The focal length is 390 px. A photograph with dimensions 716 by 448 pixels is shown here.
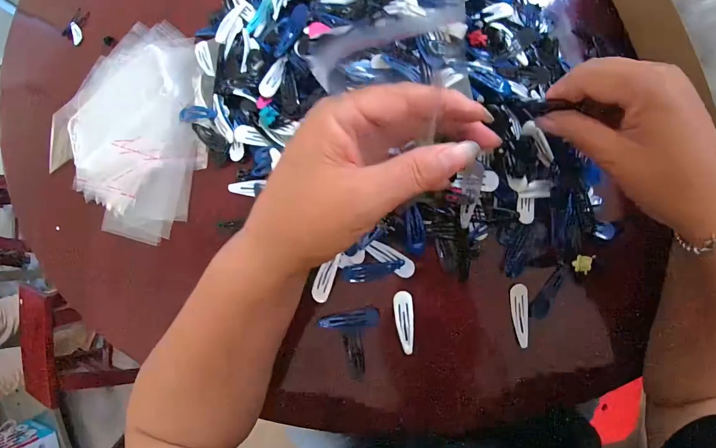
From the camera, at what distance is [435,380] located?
27.4 centimetres

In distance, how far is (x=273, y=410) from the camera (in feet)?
1.025

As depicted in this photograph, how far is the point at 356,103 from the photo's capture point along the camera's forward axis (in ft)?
0.586

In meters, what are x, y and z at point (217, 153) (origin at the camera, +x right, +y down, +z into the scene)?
(-0.117, -0.058, 0.301)

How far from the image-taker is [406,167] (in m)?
0.172

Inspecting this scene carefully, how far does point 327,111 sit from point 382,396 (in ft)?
0.715

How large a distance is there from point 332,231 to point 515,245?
0.154 m

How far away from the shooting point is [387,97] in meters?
0.180

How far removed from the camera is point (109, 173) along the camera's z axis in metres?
0.311

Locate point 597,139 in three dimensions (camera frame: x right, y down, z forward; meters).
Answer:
(0.117, -0.044, 0.161)

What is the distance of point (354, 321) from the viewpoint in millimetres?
280

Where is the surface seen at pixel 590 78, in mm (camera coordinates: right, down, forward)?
(115, -76, 158)

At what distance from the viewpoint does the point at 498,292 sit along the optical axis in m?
0.267

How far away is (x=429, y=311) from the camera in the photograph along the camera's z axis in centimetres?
27.4
